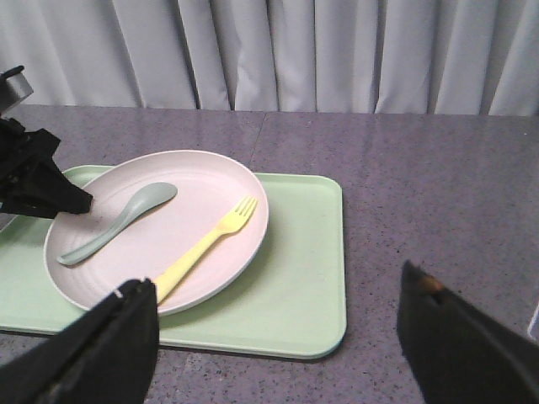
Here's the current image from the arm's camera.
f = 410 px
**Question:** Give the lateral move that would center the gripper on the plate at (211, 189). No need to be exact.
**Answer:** Left by 7 cm

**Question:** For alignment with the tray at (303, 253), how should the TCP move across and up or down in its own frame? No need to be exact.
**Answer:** Right by 3 cm, down by 14 cm

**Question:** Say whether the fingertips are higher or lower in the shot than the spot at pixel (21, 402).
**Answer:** Higher

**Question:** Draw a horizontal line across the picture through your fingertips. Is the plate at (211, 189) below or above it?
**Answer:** Above

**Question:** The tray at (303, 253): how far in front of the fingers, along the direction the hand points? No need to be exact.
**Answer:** 28 cm

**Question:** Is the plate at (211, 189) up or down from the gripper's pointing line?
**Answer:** Down

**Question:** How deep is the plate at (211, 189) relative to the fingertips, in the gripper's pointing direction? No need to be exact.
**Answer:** 38 cm

